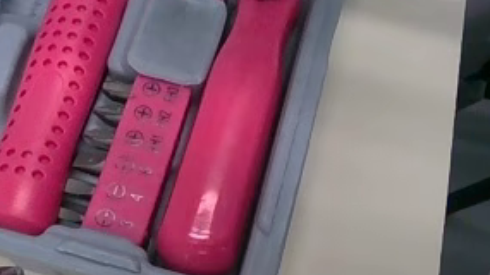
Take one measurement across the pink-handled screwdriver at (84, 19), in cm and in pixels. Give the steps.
Real size ≈ 2.0 cm
Edges: (50, 5), (116, 32)
Size in pixels = √((116 − 50)² + (32 − 5)²) = 71 px
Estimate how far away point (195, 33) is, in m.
0.190
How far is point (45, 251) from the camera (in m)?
0.161
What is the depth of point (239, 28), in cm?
18.9
